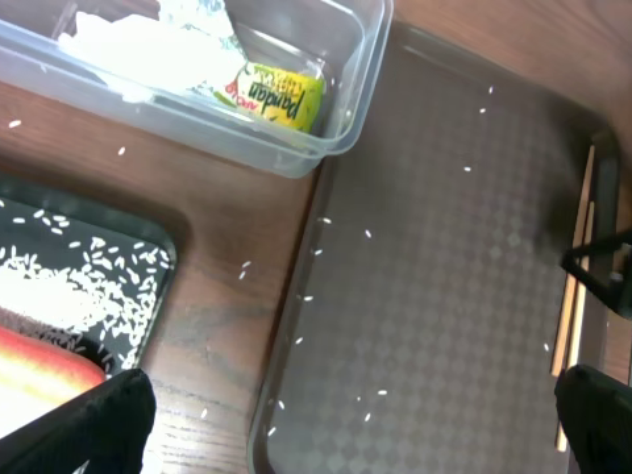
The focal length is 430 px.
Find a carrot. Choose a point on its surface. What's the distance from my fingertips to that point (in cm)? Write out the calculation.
Where the fingertips would meet: at (353, 389), depth ≈ 9.5 cm
Carrot: at (28, 364), depth ≈ 24.8 cm
Ahead = object depth − fingertip depth = 24.8 − 9.5 = 15.3 cm
Right of the fingertips ≈ -19.2 cm
Down from the fingertips ≈ 4.0 cm
Total distance = √(ahead² + right² + down²) = √(15.3² + (-19.2)² + 4.0²) = 24.9 cm
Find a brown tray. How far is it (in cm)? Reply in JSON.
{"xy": [408, 389], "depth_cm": 34.4}
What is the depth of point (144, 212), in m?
0.31
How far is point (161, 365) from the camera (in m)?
0.29
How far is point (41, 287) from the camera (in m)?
0.28
